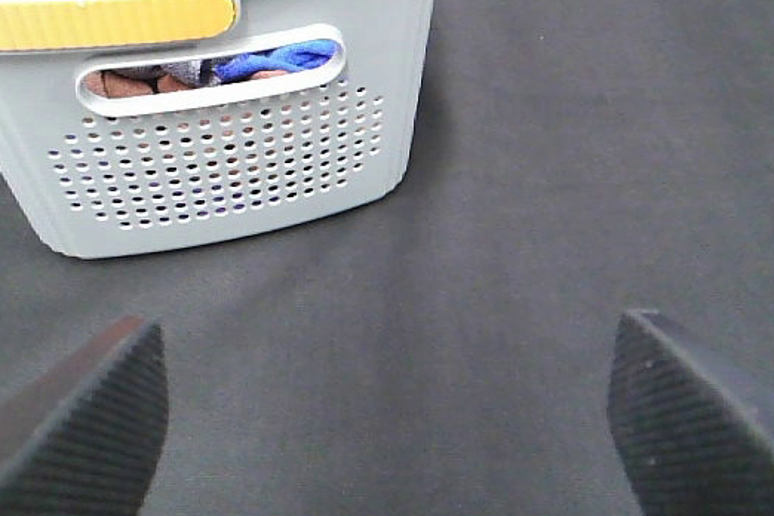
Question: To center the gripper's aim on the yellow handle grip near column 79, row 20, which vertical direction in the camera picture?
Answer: Shift up.

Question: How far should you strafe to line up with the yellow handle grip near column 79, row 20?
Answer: 4.7 inches left, approximately.

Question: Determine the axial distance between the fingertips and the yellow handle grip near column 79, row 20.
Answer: The yellow handle grip near column 79, row 20 is 7.6 inches ahead.

